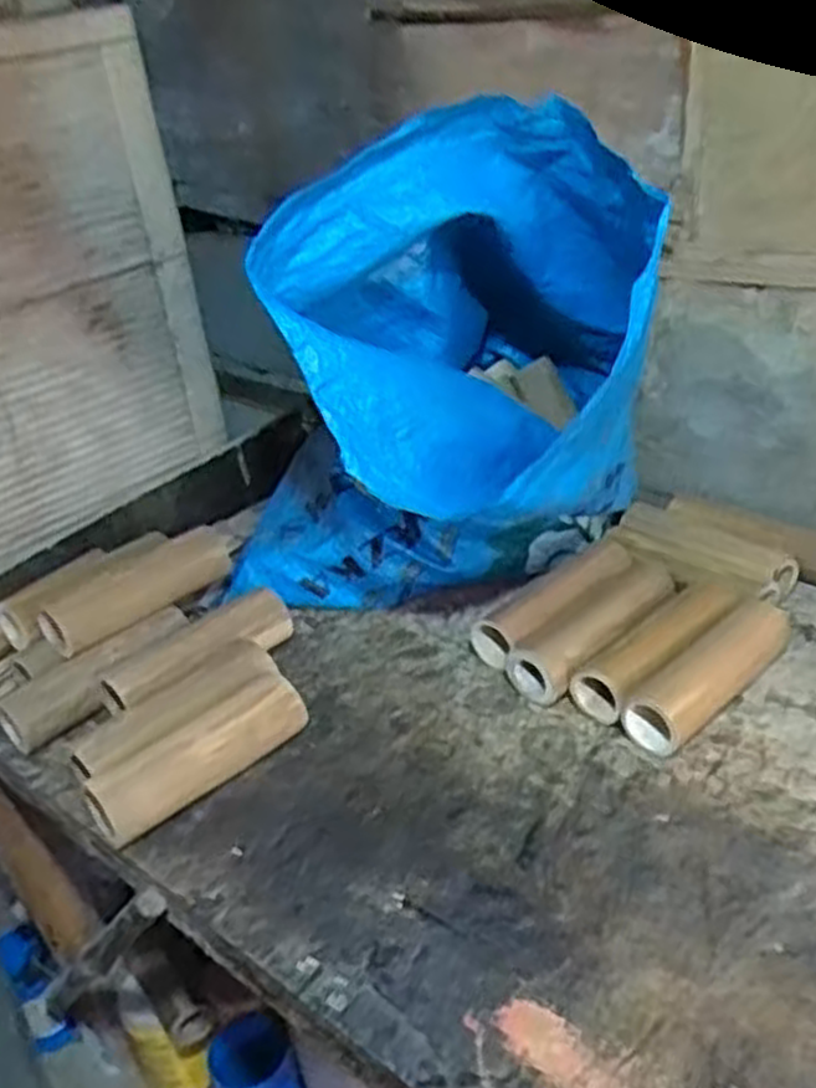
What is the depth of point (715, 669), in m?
0.787
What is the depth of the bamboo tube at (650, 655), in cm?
83.4
